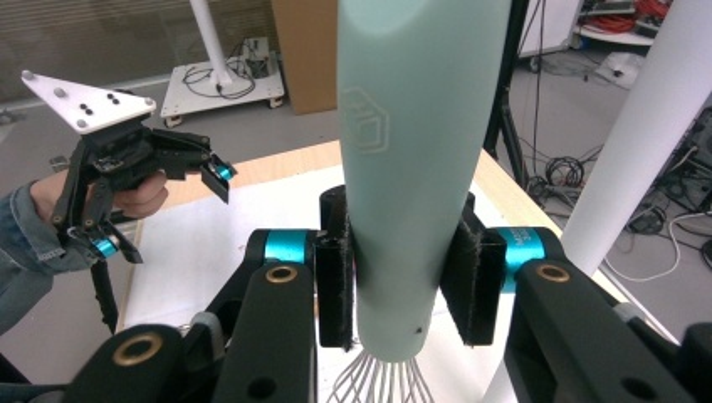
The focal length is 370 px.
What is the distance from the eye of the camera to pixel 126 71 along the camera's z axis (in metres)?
2.337

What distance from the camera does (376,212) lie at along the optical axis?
0.074 meters

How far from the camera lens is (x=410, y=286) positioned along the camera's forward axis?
0.288 feet

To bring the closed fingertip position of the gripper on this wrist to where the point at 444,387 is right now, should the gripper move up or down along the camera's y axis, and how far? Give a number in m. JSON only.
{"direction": "down", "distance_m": 0.170}

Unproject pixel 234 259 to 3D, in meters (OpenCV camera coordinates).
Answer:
(-0.163, 0.079, 0.488)

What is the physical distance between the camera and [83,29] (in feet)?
6.984

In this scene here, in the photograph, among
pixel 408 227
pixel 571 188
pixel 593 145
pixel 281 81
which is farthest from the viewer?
pixel 281 81

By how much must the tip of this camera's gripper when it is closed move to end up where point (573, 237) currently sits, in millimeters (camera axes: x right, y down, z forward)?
(86, 10, 46)

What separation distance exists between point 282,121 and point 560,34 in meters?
1.772

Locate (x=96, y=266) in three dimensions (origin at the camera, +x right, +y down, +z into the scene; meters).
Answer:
(-0.350, 0.089, 0.489)

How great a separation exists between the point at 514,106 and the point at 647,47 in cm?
106.7

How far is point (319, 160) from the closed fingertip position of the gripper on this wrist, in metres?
0.551

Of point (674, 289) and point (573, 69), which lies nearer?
point (674, 289)

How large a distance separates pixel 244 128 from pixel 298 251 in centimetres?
197.3

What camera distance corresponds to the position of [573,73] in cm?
215.1

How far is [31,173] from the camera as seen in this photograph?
1.760m

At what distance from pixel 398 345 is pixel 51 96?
0.328 meters

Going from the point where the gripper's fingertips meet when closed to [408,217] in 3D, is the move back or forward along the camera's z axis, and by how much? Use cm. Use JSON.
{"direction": "back", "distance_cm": 4.0}

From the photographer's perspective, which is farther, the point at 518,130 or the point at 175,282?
the point at 518,130

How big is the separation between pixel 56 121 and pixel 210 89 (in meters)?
0.939

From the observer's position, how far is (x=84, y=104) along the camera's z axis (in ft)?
0.945

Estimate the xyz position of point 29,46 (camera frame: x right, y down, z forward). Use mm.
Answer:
(-1899, -896, 2110)

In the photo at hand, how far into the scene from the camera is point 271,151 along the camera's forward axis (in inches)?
68.87

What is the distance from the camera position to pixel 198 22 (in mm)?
1936

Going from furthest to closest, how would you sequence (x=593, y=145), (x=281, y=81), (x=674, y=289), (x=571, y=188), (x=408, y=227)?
1. (x=281, y=81)
2. (x=593, y=145)
3. (x=571, y=188)
4. (x=674, y=289)
5. (x=408, y=227)

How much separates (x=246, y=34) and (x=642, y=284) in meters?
2.381

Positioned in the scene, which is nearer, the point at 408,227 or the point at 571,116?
the point at 408,227
